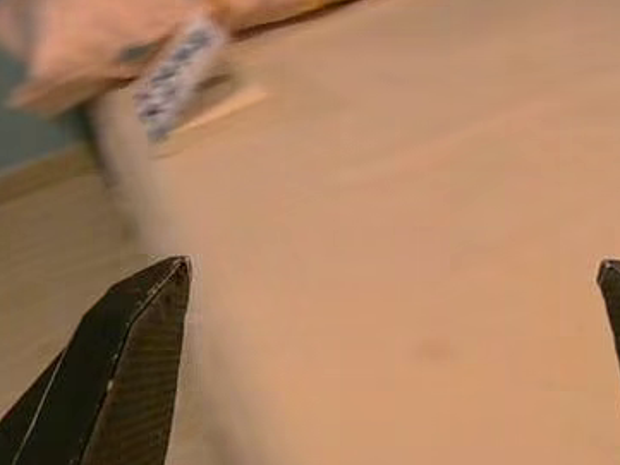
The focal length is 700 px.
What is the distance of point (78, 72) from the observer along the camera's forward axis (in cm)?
91.8

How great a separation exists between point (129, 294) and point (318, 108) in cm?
72.4

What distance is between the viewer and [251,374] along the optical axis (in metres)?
0.526

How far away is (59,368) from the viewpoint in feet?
0.270

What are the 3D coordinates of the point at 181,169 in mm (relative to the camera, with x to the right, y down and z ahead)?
(-137, -68, 754)

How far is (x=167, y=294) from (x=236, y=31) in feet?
3.032

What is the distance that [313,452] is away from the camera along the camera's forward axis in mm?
470

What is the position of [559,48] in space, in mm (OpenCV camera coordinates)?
(300, -221, 828)

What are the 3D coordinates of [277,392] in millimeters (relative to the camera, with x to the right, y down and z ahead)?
(-23, 113, 509)

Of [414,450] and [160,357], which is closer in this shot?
[160,357]

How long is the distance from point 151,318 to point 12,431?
0.076 ft

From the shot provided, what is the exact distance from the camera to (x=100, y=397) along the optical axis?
7.8 centimetres

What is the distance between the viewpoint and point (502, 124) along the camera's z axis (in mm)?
745

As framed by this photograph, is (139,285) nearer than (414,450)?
Yes

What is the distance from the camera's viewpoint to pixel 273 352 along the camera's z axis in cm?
53.5

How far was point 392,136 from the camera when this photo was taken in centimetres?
75.3

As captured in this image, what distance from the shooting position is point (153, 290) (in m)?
0.097

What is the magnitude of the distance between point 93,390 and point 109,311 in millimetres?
14

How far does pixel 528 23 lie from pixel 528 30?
0.072ft

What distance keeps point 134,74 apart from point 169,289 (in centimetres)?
89.0
